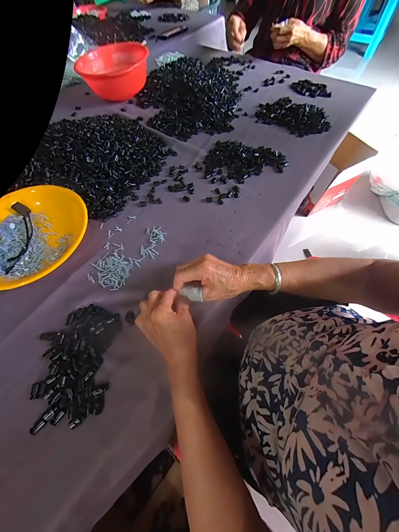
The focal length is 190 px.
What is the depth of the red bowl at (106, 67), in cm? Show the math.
Edges: (74, 69), (146, 69)
Physical size ≈ 24.4 cm
Size in pixels = 146 − 74 = 72 px
Distance from the camera = focal length × physical size ÷ size in pixels = 190 × 24.4 ÷ 72 = 64.4 cm
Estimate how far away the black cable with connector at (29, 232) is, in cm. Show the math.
Edges: (16, 202), (8, 273)
Physical size ≈ 14.8 cm
Size in pixels = √((16 − 8)² + (273 − 202)²) = 71 px
Distance from the camera = focal length × physical size ÷ size in pixels = 190 × 14.8 ÷ 71 = 39.6 cm
